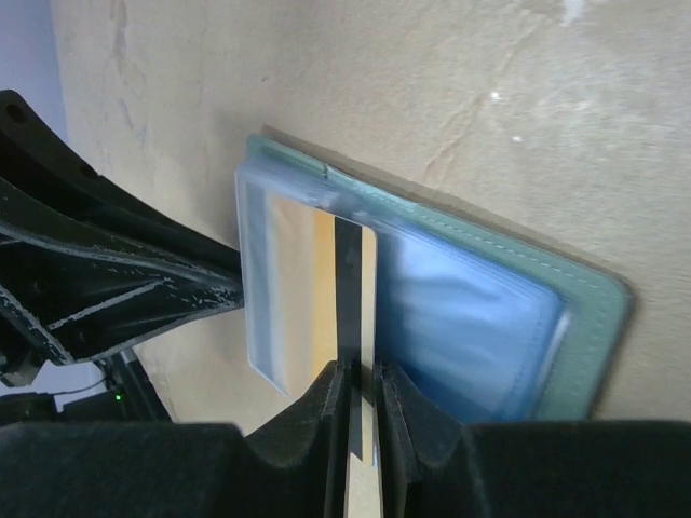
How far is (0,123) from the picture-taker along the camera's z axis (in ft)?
0.599

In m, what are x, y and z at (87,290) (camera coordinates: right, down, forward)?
(-0.106, 0.013, 0.198)

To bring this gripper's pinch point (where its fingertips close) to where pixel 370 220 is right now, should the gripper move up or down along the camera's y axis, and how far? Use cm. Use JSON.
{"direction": "up", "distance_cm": 5.0}

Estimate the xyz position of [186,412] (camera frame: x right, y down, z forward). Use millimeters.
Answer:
(-131, 127, 390)

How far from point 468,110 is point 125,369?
1.725ft

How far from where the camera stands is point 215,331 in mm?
296

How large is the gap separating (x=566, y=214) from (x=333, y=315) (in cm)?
8.1

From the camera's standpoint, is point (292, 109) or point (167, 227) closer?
point (292, 109)

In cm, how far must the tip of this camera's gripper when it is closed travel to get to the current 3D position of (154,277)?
10.3

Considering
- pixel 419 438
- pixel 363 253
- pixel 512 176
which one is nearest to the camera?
pixel 419 438

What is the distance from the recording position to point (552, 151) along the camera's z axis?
0.101 m

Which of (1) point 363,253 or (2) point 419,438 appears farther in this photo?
(1) point 363,253

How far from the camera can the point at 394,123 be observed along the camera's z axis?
0.458ft

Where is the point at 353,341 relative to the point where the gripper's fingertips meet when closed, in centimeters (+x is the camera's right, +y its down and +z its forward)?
(-0.3, -1.1, 0.4)

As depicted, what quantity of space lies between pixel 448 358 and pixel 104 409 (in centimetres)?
48.8

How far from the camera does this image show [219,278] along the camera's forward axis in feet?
0.660

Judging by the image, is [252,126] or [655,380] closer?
[655,380]

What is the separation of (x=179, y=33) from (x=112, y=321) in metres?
0.159

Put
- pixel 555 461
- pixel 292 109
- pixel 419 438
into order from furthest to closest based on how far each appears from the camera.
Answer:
pixel 292 109
pixel 419 438
pixel 555 461

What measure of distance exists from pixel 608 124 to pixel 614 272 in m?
0.030

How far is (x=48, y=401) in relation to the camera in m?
0.495

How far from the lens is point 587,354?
10.2 cm

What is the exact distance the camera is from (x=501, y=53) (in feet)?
0.352

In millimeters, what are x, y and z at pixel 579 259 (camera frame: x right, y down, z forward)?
(51, 0, 100)

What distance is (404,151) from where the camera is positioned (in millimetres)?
138

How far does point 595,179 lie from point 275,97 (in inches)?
5.27

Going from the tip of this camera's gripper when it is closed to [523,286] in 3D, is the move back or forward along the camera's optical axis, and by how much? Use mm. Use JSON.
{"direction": "back", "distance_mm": 36}
